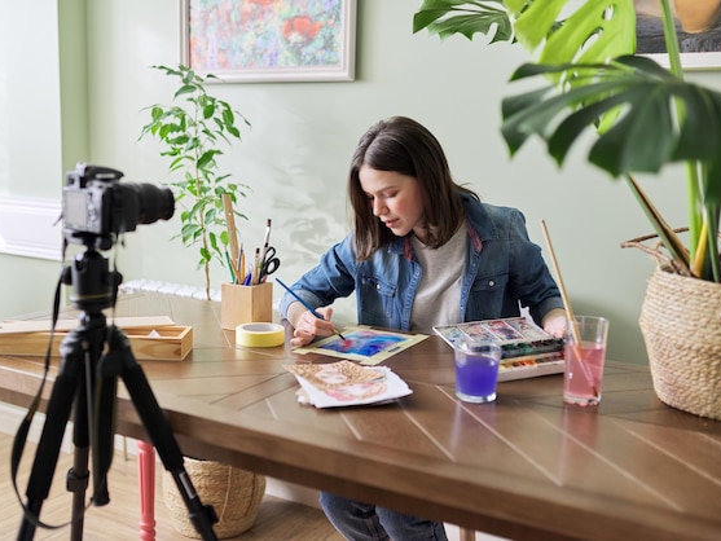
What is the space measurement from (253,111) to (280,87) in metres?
0.14

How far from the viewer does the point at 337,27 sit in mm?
2261

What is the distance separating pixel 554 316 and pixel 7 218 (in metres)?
2.27

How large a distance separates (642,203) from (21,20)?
2.47 m

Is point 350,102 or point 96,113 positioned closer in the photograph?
point 350,102

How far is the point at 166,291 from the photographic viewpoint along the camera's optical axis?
2616 mm

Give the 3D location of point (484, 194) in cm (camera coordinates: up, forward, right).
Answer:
(22, 216, 37)

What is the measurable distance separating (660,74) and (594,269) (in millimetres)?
1136

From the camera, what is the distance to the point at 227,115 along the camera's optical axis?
2274mm

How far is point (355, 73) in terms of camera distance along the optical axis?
7.45ft

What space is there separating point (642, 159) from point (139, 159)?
2.30 metres

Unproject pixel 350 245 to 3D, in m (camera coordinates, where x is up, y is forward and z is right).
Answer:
(0.06, 1.84, -0.03)

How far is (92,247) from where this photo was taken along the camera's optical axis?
3.58ft

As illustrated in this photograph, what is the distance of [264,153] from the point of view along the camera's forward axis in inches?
97.6

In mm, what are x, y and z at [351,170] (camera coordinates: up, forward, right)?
(241, 1753, -22)

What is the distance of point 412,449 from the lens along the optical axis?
1001 millimetres

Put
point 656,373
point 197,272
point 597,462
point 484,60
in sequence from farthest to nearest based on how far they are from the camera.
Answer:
point 197,272 > point 484,60 > point 656,373 > point 597,462

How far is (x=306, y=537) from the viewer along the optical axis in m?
2.30

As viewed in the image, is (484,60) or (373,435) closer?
(373,435)

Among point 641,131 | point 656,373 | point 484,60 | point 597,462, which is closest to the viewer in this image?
point 641,131

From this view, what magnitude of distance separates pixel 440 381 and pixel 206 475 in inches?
46.4

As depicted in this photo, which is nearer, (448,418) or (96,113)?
(448,418)

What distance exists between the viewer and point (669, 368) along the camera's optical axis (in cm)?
117
